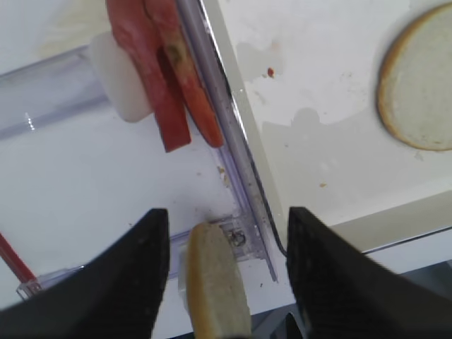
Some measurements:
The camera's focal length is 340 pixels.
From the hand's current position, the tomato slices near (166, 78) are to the left.
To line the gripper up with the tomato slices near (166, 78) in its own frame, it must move 4.7 centimetres up.
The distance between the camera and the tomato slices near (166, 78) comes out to 14.3 centimetres.
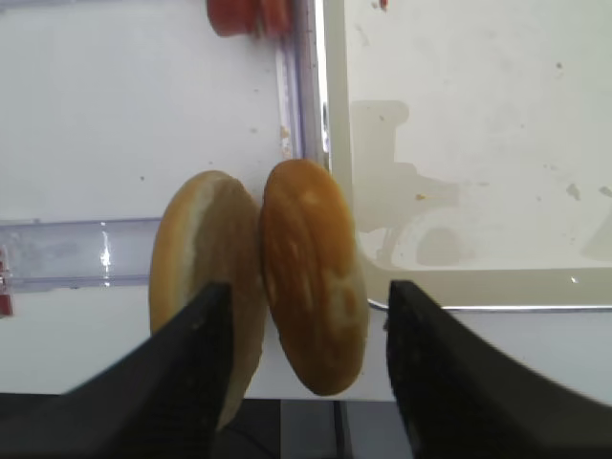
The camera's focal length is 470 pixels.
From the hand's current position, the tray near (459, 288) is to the right.
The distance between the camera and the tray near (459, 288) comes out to 21.2 centimetres.
